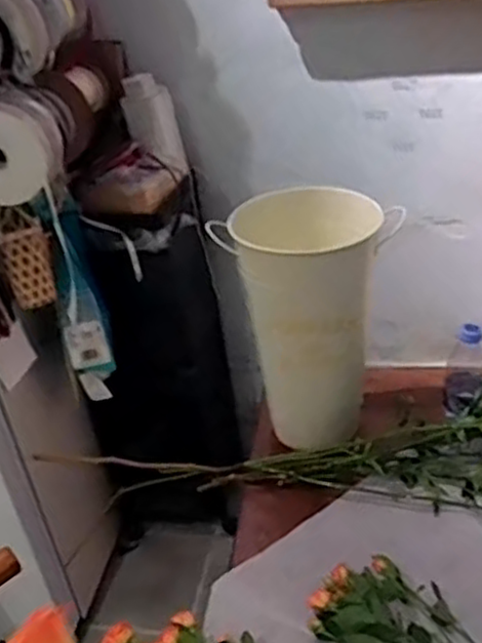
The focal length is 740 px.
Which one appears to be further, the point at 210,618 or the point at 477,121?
the point at 477,121

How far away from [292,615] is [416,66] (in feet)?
3.82

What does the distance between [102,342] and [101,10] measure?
707mm

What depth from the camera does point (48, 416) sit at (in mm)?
1567

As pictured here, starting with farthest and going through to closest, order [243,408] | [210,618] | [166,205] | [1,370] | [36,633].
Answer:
1. [243,408]
2. [166,205]
3. [1,370]
4. [210,618]
5. [36,633]

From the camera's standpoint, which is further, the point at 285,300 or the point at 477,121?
the point at 477,121

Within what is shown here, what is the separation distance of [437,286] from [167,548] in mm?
962

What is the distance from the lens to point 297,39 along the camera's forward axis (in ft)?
5.11

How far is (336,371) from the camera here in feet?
3.33

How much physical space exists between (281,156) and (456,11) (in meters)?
0.48

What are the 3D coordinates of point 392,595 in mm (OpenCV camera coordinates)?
(171, 310, 819)

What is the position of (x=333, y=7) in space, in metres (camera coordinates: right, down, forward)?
(0.182, -0.611, 1.488)

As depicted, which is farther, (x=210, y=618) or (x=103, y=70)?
(x=103, y=70)

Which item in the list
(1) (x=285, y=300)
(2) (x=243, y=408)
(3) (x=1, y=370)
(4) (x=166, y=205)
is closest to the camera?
(1) (x=285, y=300)

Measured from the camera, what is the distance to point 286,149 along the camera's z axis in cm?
173.2

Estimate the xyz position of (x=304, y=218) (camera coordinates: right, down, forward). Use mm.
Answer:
(91, -147, 1078)

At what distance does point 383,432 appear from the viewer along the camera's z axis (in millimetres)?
1061

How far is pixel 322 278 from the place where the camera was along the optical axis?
3.008 ft

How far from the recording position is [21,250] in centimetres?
135.6

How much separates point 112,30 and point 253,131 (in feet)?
1.21

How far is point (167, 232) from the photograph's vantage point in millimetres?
1585

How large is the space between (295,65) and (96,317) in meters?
0.67

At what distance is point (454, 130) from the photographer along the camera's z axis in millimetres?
1651
